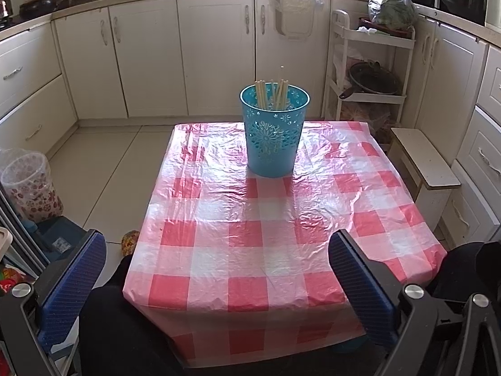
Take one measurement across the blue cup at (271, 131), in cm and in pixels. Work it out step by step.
Real span ≈ 10.6 cm
Endpoints: (245, 131), (301, 131)
Span in pixels = 301 - 245 = 56 px
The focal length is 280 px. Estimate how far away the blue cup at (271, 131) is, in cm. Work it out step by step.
Depth = focal length × real span / span in pixels = 280 × 10.6 / 56 = 53.0 cm
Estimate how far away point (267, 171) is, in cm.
55.0
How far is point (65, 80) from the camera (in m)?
1.46
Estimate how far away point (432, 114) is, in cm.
88.6
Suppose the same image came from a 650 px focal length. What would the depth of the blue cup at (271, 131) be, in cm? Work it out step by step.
Depth = focal length × real span / span in pixels = 650 × 10.6 / 56 = 123.0 cm
